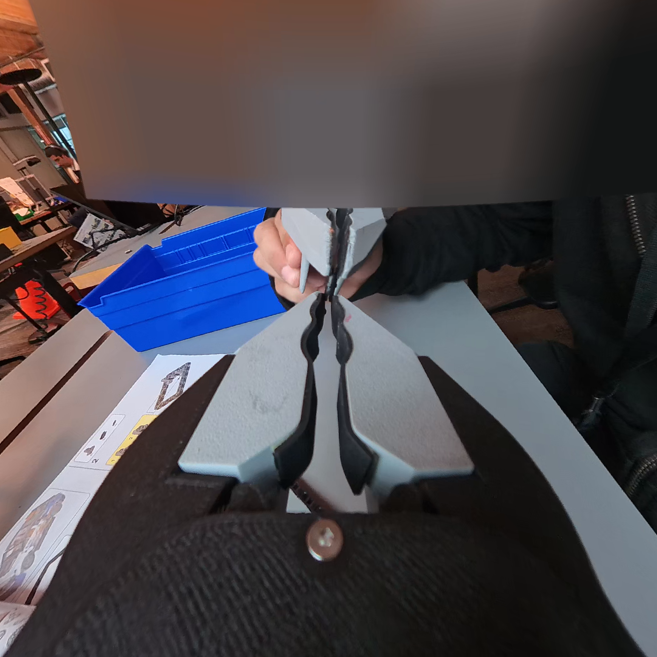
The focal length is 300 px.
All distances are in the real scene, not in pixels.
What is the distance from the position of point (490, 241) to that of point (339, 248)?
266 mm

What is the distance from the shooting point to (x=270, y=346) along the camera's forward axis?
99mm

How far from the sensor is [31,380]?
489 mm

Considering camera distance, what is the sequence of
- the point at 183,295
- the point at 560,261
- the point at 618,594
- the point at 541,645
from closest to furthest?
1. the point at 541,645
2. the point at 618,594
3. the point at 560,261
4. the point at 183,295

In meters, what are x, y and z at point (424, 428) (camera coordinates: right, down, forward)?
(0.023, 0.024, 0.073)

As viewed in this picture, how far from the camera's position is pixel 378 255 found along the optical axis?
0.273 meters

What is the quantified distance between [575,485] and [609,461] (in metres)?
0.059

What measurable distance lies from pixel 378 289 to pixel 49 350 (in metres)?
0.620

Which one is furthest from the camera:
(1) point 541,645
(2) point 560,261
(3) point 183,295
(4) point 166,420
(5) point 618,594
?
(3) point 183,295

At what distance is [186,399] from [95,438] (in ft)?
1.115

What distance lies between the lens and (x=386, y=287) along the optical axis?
0.339m

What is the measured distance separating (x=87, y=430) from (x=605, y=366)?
20.50 inches

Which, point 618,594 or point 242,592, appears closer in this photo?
point 242,592

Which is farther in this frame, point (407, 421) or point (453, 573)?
point (407, 421)

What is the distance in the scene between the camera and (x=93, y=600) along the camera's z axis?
1.72 inches

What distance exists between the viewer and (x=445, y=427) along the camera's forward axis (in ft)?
0.240

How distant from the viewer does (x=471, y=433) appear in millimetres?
72

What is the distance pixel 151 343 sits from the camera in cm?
45.0

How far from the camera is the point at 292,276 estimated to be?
7.73 inches

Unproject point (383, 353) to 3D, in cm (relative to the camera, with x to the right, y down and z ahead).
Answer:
(1.7, 0.8, 9.7)

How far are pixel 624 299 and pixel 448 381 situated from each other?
23.3 centimetres

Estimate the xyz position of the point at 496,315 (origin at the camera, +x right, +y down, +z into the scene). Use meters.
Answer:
(0.698, -0.056, 1.267)
